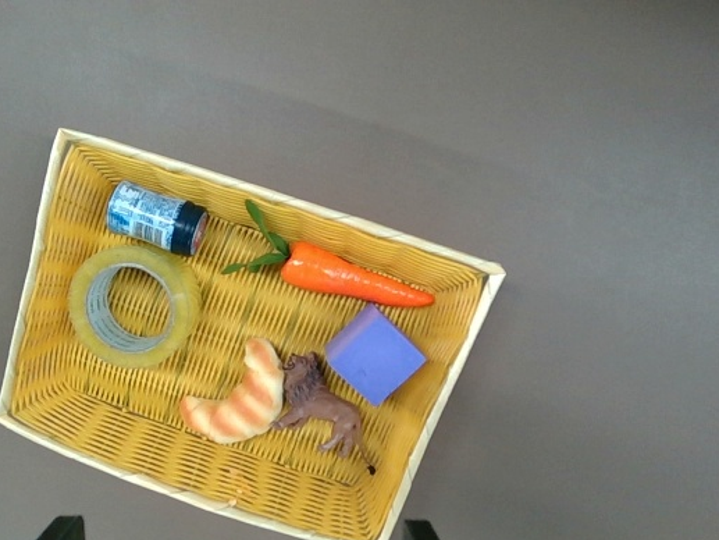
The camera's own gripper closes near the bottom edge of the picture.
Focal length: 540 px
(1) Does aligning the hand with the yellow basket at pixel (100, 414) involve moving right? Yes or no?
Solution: No.
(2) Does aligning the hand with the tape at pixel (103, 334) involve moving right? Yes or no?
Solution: No.
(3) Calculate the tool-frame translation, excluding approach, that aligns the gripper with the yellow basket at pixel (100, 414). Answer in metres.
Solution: Move the gripper 0.172 m to the left and 0.063 m down.
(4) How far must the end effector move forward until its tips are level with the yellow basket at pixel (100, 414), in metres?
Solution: I'd say 0.378 m.
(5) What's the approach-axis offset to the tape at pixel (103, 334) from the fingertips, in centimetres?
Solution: That'd be 33.8 cm.
